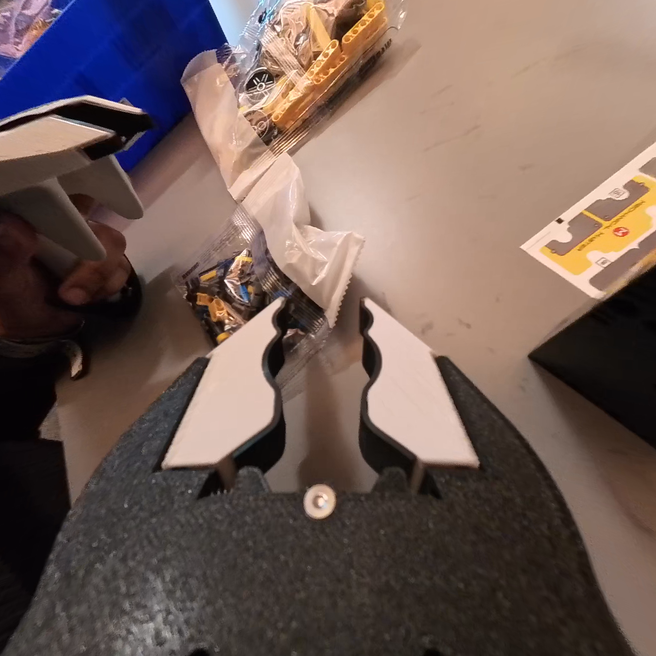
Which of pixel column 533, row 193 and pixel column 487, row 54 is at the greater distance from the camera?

Probably pixel column 487, row 54.

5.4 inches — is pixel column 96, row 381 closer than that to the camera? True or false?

False.

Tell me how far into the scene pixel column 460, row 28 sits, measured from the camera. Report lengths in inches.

8.1 inches from the camera.

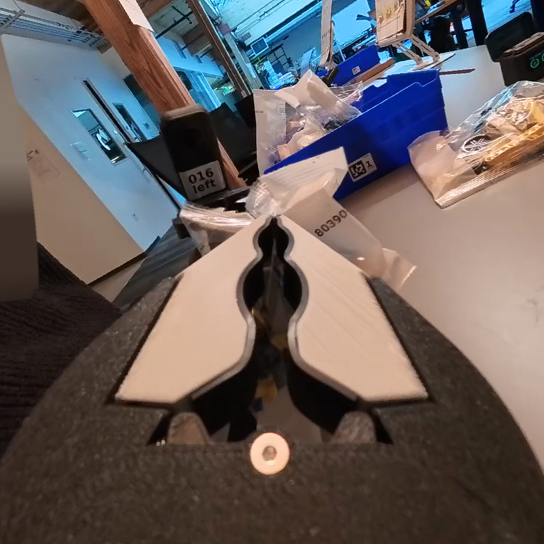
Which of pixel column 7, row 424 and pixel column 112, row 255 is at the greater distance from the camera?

Probably pixel column 112, row 255.

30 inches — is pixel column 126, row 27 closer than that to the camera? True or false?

False.

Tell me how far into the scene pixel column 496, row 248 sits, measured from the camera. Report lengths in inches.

10.5 inches from the camera.

